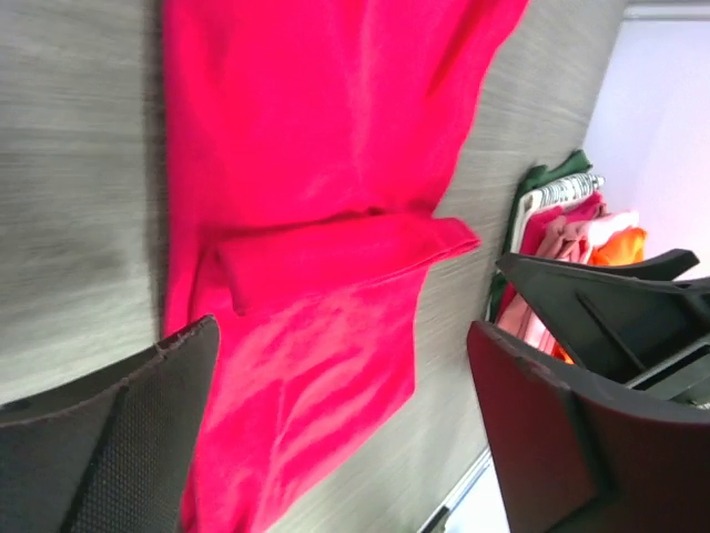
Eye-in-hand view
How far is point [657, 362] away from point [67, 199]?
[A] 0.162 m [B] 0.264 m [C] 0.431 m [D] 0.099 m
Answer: [B]
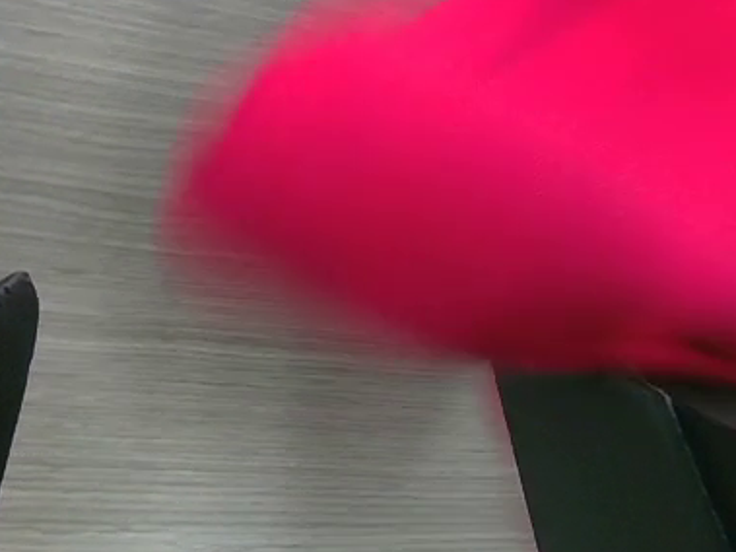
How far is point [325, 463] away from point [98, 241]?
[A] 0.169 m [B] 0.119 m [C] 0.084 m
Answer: [B]
